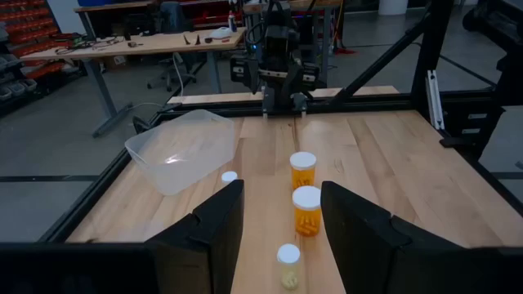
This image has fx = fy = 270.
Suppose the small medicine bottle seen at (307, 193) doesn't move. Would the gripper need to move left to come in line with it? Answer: Nope
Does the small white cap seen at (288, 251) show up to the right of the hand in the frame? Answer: Yep
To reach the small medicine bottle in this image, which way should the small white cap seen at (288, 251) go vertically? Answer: Up
